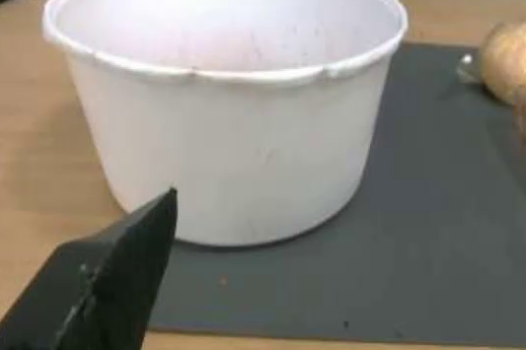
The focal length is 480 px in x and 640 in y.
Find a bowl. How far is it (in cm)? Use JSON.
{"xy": [223, 92], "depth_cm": 24.1}
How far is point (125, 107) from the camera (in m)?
0.259
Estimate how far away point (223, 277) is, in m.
0.289
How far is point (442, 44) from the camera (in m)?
0.604
